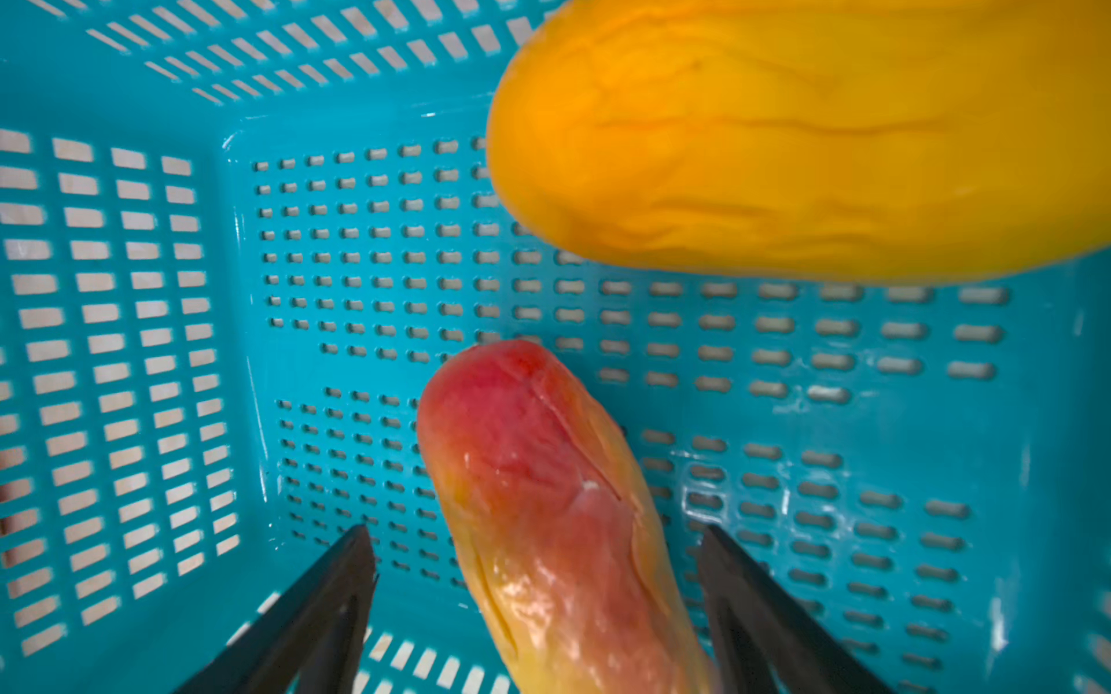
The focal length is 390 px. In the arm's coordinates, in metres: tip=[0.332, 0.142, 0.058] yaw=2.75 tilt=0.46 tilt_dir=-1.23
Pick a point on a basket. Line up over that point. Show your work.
Basket: pixel (264, 244)
Spot straight below the gripper: (545, 554)
Error right in the image ≈ -0.144 m
Error up in the image ≈ 0.076 m
Image right, in the arm's axes = (cos(yaw), sin(yaw)) = (cos(2.75), sin(2.75)) = (-0.924, 0.382)
Image up, in the arm's axes = (-sin(yaw), cos(yaw)) = (-0.382, -0.924)
Move = error right × image right + error up × image up = -0.144 × (-0.924, 0.382) + 0.076 × (-0.382, -0.924) = (0.104, -0.125) m
Goal = tip + move = (0.332, 0.142) + (0.104, -0.125) = (0.436, 0.017) m
Length of the move = √(0.104² + (-0.125)²) = 0.163 m
Lined up already (within 0.02 m)? 0.163 ≥ 0.02, so no
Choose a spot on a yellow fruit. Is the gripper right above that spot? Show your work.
Yellow fruit: pixel (854, 140)
Spot straight below the gripper: (545, 554)
Error right in the image ≈ 0.052 m
Error up in the image ≈ 0.082 m
Image right, in the arm's axes = (cos(yaw), sin(yaw)) = (cos(2.75), sin(2.75)) = (-0.924, 0.382)
Image up, in the arm's axes = (-sin(yaw), cos(yaw)) = (-0.382, -0.924)
Move = error right × image right + error up × image up = 0.052 × (-0.924, 0.382) + 0.082 × (-0.382, -0.924) = (-0.079, -0.056) m
Goal = tip + move = (0.332, 0.142) + (-0.079, -0.056) = (0.253, 0.086) m
Length of the move = √((-0.079)² + (-0.056)²) = 0.097 m
Lined up (within 0.02 m)? 0.097 ≥ 0.02, so no
